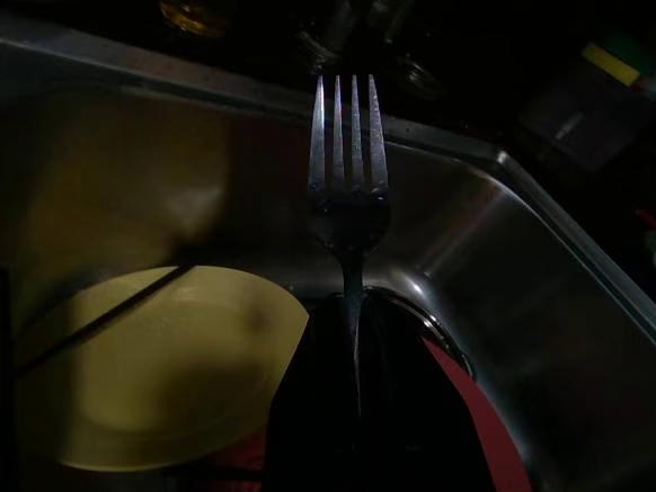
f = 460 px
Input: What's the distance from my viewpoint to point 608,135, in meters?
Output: about 0.573 meters
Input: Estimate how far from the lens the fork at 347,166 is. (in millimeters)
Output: about 128 millimeters
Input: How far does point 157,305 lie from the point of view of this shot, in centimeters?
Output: about 34.6 centimeters
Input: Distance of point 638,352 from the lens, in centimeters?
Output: about 41.2 centimeters
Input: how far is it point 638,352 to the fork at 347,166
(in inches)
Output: about 16.1 inches
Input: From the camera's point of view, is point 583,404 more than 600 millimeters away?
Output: no
